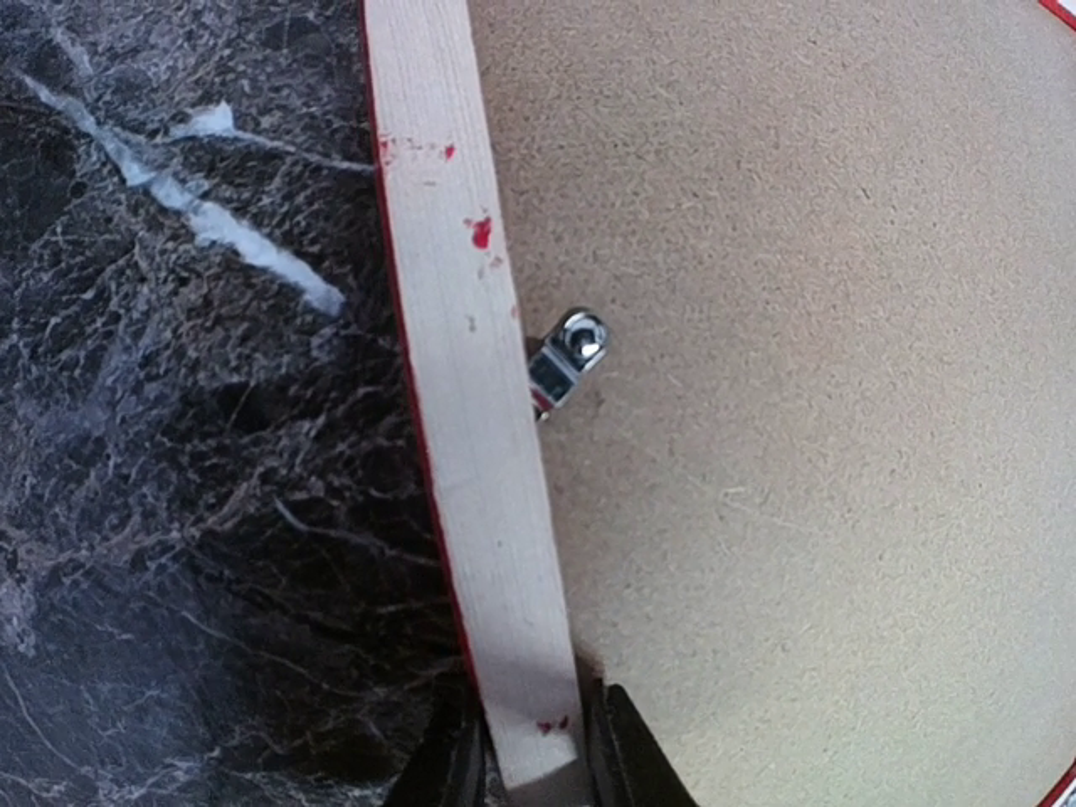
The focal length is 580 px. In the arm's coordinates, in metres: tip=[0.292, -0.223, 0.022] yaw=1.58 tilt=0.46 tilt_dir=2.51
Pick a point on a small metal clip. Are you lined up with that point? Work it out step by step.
Small metal clip: pixel (569, 352)
Going straight down, the gripper lands at: (536, 711)
Error right in the image ~ 0.007 m
Error up in the image ~ 0.062 m
Image right, in the arm's axes = (cos(yaw), sin(yaw)) = (cos(1.58), sin(1.58)) = (-0.009, 1.000)
Image up, in the arm's axes = (-sin(yaw), cos(yaw)) = (-1.000, -0.009)
Move = error right * image right + error up * image up = 0.007 * (-0.009, 1.000) + 0.062 * (-1.000, -0.009) = (-0.062, 0.006) m
New position = tip + move = (0.292, -0.223) + (-0.062, 0.006) = (0.230, -0.217) m
Length of the move = sqrt((-0.062)**2 + 0.006**2) = 0.062 m
Lined up (within 0.02 m)? 0.062 >= 0.02, so no
